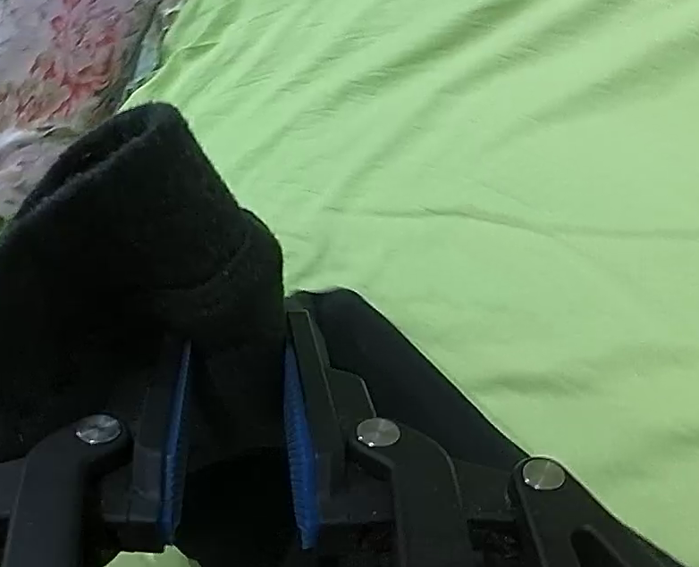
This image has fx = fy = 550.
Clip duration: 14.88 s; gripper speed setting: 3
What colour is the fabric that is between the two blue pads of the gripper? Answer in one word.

Black

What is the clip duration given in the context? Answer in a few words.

14.88 s

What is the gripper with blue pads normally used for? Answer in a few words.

Grasping and holding objects

What is the depth value of the cloth located at 132,293?

4.2 inches

Camera distance of the surface at 431,231?

10.6 inches

Am I right that the surface at 407,35 is closer to the camera than the surface at 314,393, or not?

Nope

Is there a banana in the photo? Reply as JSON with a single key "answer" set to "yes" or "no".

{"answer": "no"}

